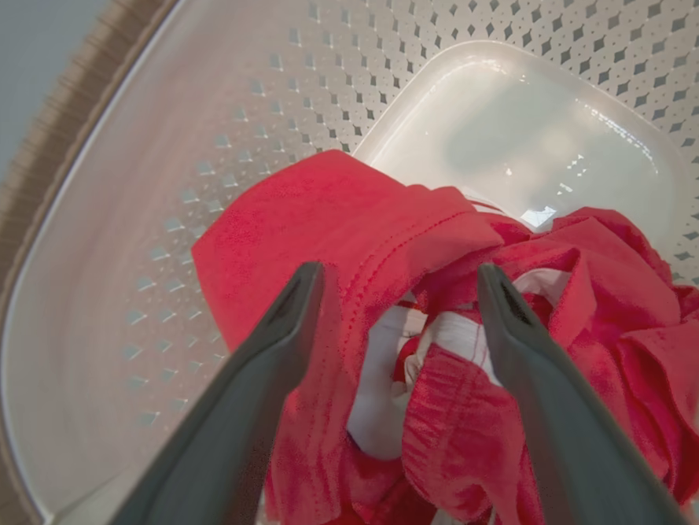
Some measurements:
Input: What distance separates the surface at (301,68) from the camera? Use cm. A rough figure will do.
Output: 20 cm.
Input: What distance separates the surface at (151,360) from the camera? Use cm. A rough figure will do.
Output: 18 cm.
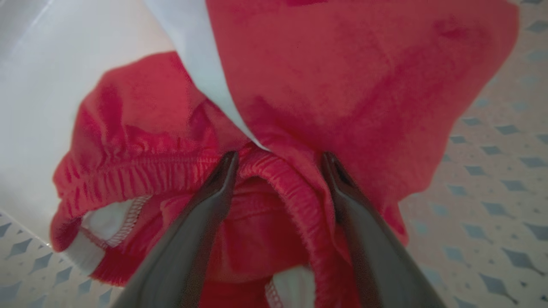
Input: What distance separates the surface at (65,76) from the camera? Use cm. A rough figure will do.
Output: 12 cm.
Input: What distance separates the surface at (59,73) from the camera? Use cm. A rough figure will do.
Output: 12 cm.
